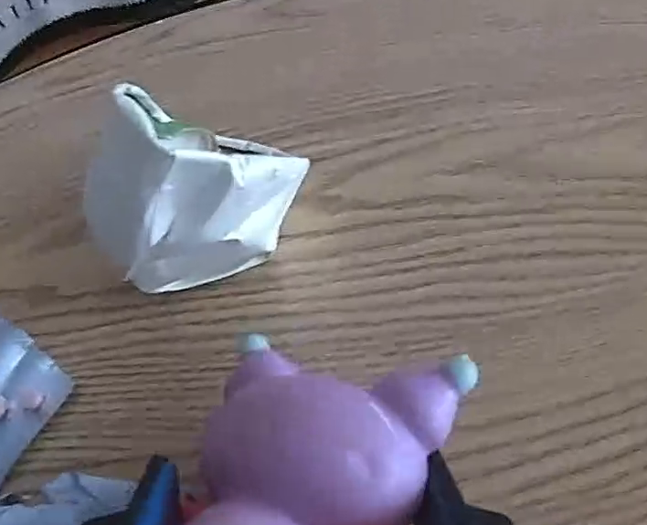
Query: Which is closer to the camera if you compare the surface at (351, 302) and the surface at (335, 509)?
Result: The surface at (335, 509), it seems.
Query: Compute the norm of the vector from the surface at (284, 31) to the surface at (111, 362).
Result: The distance is about 20.8 centimeters.
Query: Find the distance between the surface at (79, 217) and the camera.
Result: Depth: 22.6 centimeters.
Query: Depth estimate for the surface at (581, 92), please.
Result: Around 22.0 centimeters.
Query: For this image, is the camera closer to the surface at (111, 362) or not, when compared with the surface at (284, 31)? Reply YES or NO.
Result: YES
Query: Let me know the depth of the surface at (393, 93).
Result: The depth is 23.8 centimeters.
